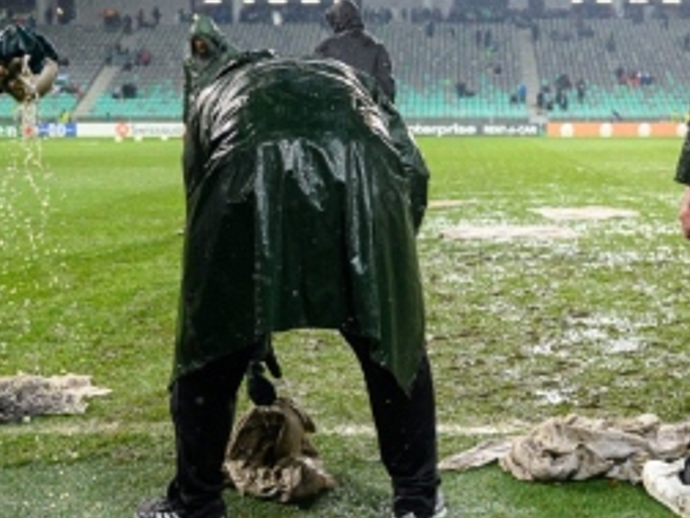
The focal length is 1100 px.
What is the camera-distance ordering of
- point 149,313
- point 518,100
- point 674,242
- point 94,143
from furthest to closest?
point 518,100, point 94,143, point 674,242, point 149,313

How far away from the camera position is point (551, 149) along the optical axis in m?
30.8

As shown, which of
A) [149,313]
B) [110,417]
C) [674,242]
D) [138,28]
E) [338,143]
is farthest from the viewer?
[138,28]

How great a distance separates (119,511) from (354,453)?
93cm

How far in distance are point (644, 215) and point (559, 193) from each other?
10.6ft

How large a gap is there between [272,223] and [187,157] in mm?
507

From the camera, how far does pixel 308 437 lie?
4.13m

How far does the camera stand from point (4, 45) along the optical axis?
3.30 meters

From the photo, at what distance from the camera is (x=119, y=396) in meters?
5.08

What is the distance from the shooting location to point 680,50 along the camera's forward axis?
52.8 metres

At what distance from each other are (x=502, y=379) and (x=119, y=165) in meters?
19.7

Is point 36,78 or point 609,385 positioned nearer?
point 36,78

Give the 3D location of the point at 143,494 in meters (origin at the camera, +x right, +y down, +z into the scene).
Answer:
(-0.65, 0.77, 3.74)

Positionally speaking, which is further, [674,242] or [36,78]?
[674,242]

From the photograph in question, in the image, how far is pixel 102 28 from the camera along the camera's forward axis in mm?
58608

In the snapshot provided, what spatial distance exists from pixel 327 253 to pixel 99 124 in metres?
44.1

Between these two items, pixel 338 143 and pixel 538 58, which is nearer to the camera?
pixel 338 143

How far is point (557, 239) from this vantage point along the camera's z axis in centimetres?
1039

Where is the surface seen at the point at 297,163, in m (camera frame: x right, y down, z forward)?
(-0.12, -0.25, 2.90)

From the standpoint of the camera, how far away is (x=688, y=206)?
329cm

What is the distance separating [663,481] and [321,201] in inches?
56.9

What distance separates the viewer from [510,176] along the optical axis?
1925 cm

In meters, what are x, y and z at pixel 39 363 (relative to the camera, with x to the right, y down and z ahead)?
(-1.53, 0.52, 5.79)
